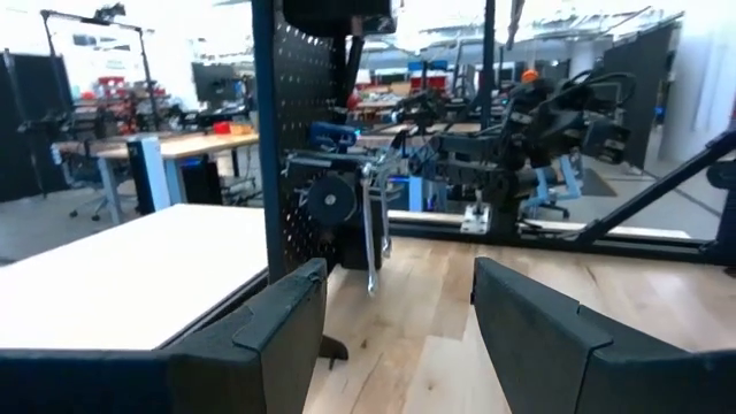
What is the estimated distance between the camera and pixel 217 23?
4.490 metres

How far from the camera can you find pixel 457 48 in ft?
14.917

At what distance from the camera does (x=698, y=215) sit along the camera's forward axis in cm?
295.2

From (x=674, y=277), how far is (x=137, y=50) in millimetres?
5011

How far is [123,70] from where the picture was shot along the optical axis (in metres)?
4.020

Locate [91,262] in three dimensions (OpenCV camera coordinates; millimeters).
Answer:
(-553, 104, 730)

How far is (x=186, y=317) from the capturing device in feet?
1.722

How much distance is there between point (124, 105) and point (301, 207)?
14.018 ft

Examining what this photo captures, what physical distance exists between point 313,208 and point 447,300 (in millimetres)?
320

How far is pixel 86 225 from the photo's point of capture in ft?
12.008

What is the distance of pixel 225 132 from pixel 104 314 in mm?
3399

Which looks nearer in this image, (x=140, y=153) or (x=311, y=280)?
(x=311, y=280)

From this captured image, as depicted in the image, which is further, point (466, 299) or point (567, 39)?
point (567, 39)

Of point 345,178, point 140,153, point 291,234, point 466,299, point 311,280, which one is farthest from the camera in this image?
point 140,153

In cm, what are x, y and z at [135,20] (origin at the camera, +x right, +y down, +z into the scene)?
(-258.2, -208.7, 404.3)

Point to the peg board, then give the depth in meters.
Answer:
(301, 137), 0.418 meters

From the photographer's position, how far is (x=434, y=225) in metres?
0.815

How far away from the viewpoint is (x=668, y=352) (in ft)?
0.191
